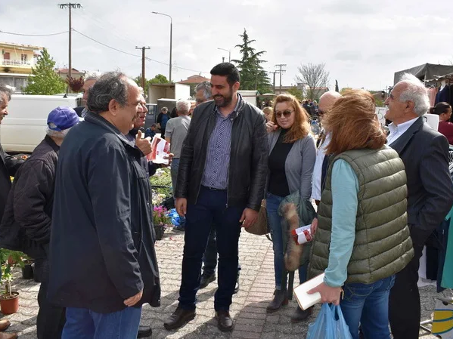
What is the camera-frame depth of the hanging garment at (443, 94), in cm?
1054.3
